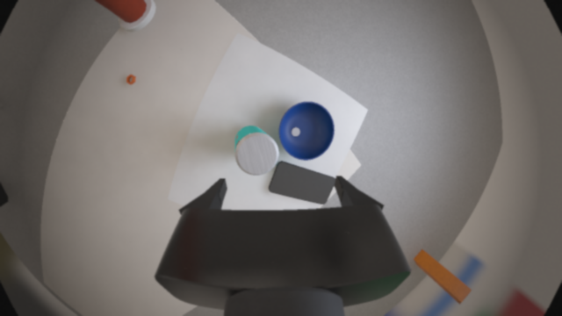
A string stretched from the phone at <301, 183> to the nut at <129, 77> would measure 46 centimeters.
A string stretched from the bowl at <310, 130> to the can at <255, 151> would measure 18 centimeters.
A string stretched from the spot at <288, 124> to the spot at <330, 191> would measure 20 centimeters.
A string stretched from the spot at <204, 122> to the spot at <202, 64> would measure 12 centimeters.
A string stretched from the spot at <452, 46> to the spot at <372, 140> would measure 182 centimeters.
